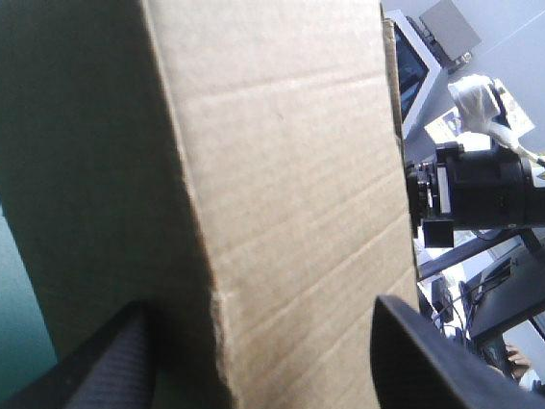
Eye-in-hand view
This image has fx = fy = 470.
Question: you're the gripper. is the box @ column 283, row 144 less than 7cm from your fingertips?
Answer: Yes.

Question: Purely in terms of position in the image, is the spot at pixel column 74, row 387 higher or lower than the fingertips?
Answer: Lower.

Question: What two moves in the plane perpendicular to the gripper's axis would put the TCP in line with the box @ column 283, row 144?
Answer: 0.5cm right; 4.3cm up.

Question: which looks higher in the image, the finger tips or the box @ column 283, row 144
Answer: The box @ column 283, row 144.

